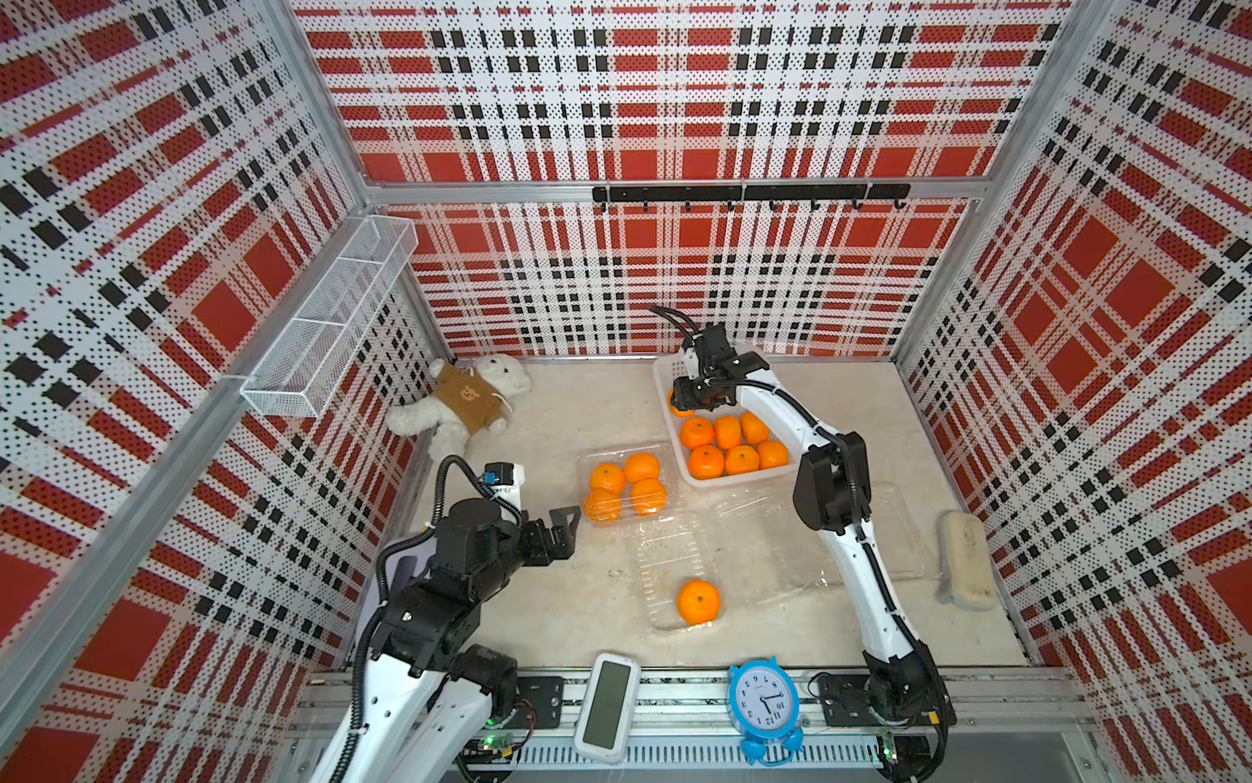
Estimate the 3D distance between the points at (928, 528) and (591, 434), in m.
0.721
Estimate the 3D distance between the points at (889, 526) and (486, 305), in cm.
101.4
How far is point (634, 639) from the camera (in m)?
0.812
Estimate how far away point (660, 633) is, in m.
0.813
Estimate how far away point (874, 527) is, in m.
0.672
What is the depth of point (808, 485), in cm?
65.0
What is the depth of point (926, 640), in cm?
66.5
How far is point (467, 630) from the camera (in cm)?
51.0
